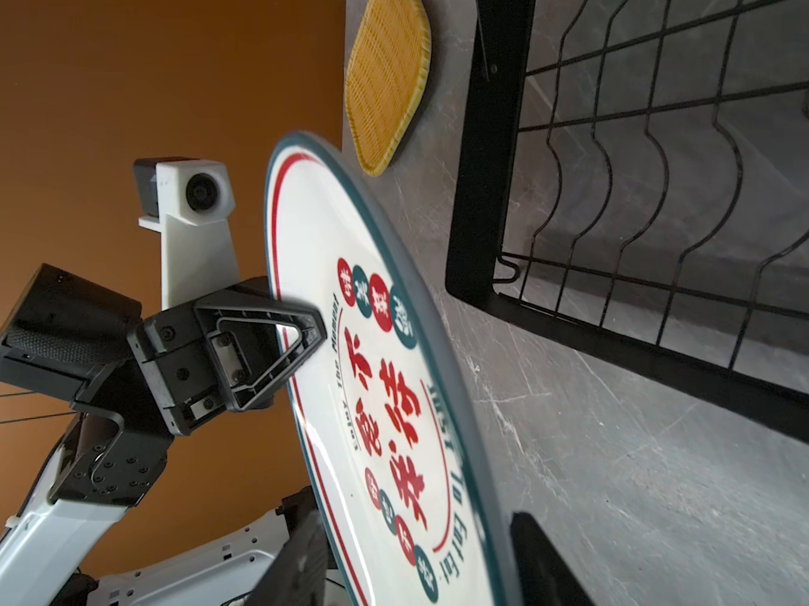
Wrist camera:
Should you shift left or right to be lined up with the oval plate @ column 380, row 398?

left

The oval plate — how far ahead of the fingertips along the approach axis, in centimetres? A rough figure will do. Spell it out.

six centimetres

